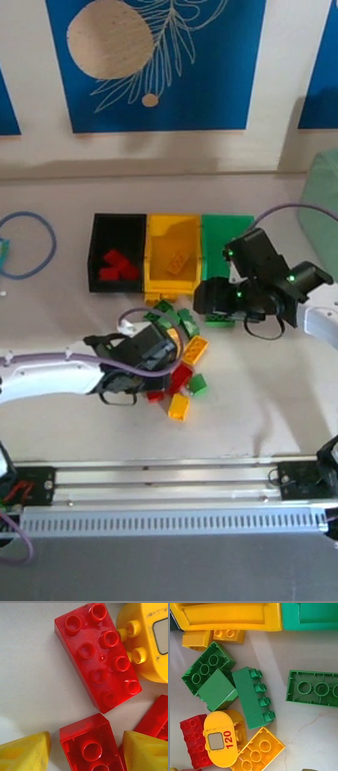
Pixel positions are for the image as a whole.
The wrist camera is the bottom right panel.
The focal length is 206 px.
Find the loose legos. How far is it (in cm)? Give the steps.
Position in the image: (257, 755)
Edge pixels: (246, 746), (267, 766)
Size in pixels = sqrt((267 - 246)**2 + (766 - 746)**2) = 29 px
Physical size ~ 3.1 cm
Depth = focal length * physical size / size in pixels = 206 * 3.1 / 29 = 22.0 cm
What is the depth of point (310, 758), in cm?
21.9
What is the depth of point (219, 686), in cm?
22.5
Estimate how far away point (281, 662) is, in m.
0.227
